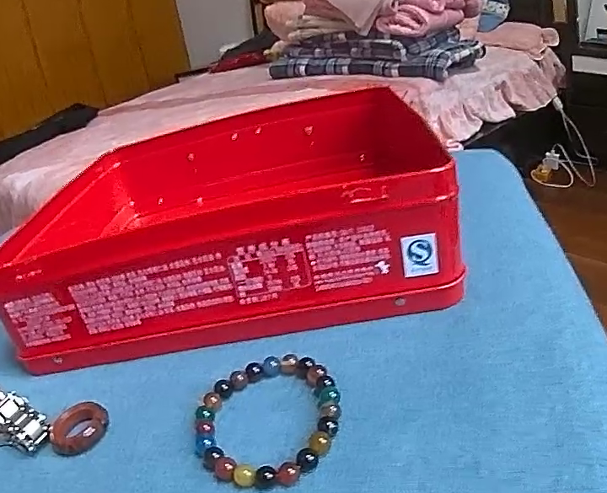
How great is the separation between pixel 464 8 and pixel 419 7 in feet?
0.615

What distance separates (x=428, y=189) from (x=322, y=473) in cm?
11.9

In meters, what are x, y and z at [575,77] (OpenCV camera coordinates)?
(0.988, -0.683, 1.687)

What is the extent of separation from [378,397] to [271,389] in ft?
0.149

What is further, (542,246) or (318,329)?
(542,246)

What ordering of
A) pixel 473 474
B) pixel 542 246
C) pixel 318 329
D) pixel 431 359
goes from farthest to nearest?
pixel 542 246
pixel 318 329
pixel 431 359
pixel 473 474

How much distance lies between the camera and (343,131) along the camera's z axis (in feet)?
1.385

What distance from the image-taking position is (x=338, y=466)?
0.164 metres

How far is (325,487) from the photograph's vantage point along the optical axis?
0.157 metres

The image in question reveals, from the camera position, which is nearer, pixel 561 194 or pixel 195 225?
pixel 195 225

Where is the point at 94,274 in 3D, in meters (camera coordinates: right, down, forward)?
(-0.097, 0.010, 0.227)

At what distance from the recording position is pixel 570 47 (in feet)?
6.038

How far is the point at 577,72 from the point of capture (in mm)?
1674

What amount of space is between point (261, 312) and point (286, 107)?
231mm

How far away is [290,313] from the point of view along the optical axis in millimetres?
234

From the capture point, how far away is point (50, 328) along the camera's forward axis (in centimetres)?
24.1

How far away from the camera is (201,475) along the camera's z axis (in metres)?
0.171

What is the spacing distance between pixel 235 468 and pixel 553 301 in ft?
0.534

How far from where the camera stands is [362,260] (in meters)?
0.224

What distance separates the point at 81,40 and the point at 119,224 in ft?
10.913

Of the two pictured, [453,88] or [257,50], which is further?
[257,50]

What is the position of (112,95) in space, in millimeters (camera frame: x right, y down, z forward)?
(-1318, -1102, 3370)

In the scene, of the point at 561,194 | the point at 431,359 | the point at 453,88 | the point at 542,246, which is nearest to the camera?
the point at 431,359
